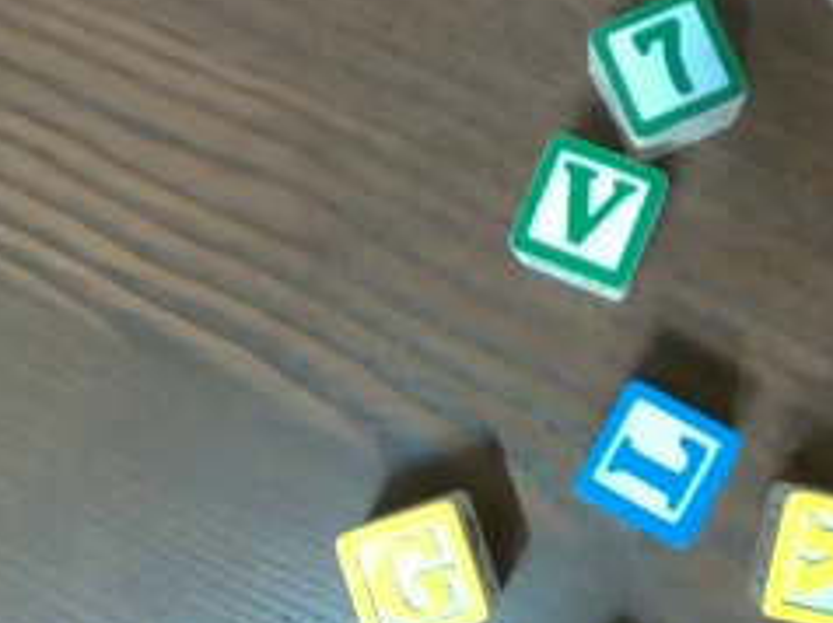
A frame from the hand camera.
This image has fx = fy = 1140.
(1) Suppose the camera faces due south. Is the blue cube at (659, 460) on the east or west side of the yellow block at (418, 572)?
a: east
b: west
Solution: b
(2) Keeping the yellow block at (418, 572) visible while masking the blue cube at (659, 460), from which side of the image should a card slide in: left or right?
a: left
b: right
Solution: b
(3) Once the picture is rotated 180 degrees, which would have the larger top-origin y pixel value, the yellow block at (418, 572) or the blue cube at (659, 460)?
a: the yellow block
b: the blue cube
Solution: b
